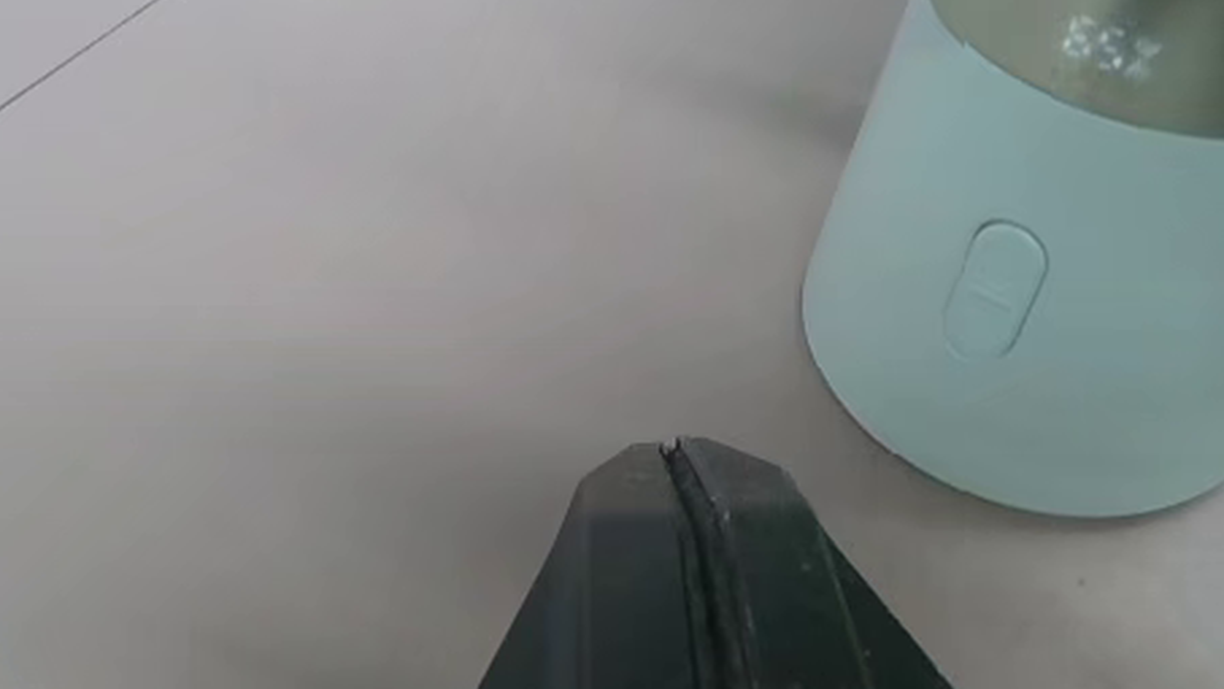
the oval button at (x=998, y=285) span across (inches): 0.4
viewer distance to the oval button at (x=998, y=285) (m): 0.139
